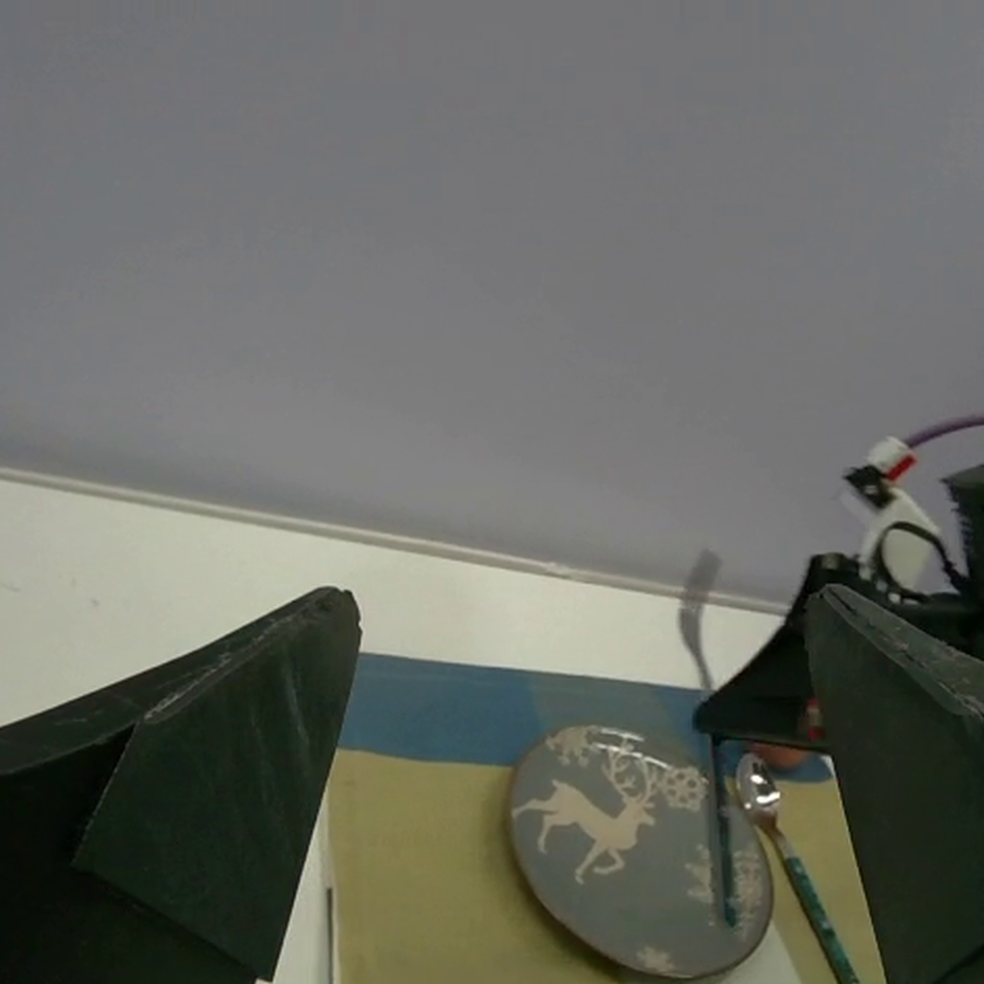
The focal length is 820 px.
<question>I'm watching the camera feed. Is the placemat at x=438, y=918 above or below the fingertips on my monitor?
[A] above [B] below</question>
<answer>[B]</answer>
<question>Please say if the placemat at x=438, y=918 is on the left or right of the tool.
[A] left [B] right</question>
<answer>[A]</answer>
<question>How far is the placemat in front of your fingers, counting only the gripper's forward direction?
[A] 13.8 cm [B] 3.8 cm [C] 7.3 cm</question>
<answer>[B]</answer>
